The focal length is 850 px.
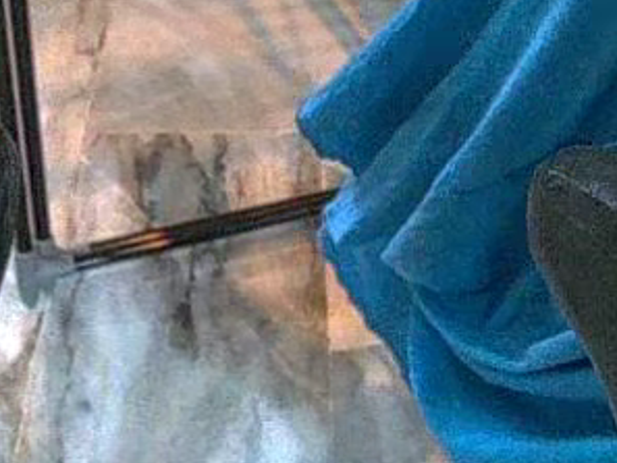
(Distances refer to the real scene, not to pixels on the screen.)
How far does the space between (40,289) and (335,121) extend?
0.41m

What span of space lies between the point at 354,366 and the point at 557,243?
82.7 cm

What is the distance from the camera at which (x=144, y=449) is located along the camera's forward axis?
2.649 feet

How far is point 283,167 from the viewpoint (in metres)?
1.04

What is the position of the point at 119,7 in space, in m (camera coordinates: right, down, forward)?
(-0.261, -0.309, 1.116)

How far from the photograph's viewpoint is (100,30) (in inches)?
42.76

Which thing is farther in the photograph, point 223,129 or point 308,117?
point 223,129

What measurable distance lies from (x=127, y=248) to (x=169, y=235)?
46 millimetres

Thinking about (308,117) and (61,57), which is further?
(61,57)

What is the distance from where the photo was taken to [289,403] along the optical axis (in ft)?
2.86

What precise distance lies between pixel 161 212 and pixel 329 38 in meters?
0.40

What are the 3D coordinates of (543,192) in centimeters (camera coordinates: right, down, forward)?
(2.7, -0.5, 10.2)

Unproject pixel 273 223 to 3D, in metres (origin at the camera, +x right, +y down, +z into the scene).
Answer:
(-0.041, -0.011, 0.944)

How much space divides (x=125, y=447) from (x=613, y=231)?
771 millimetres

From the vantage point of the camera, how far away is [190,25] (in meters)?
1.13

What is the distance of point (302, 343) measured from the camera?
913mm

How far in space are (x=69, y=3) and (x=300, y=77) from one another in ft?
1.09

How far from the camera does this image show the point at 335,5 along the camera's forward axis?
4.032ft

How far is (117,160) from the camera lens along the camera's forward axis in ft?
3.21

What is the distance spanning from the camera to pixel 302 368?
2.940 ft
